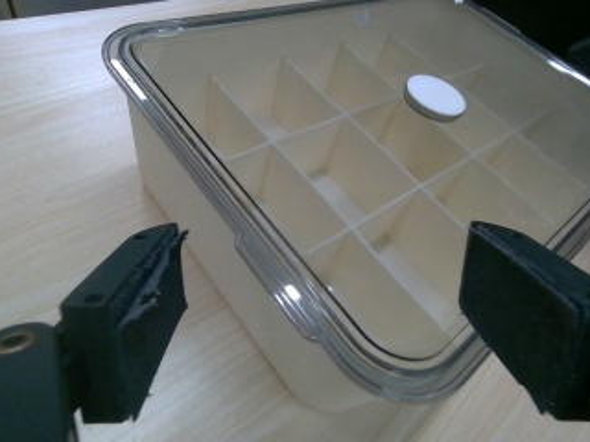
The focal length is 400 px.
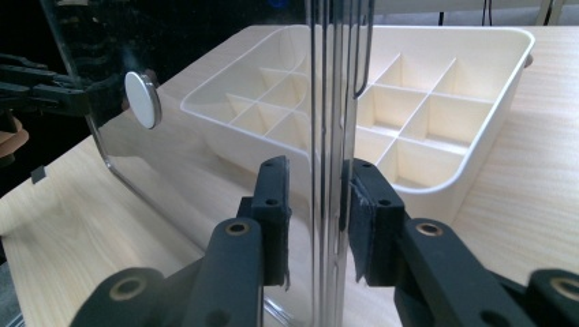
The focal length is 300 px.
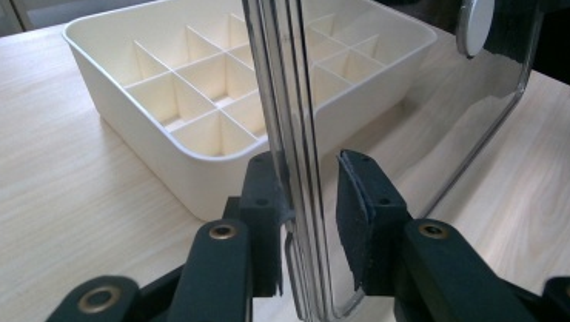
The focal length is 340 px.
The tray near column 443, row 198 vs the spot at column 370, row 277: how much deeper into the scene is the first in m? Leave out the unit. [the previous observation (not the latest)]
0.09

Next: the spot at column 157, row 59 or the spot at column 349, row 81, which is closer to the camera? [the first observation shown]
spot at column 157, row 59

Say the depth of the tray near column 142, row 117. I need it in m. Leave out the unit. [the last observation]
0.21

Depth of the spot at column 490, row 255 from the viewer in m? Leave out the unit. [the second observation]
0.20

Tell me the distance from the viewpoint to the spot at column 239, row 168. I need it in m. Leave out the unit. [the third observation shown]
0.19

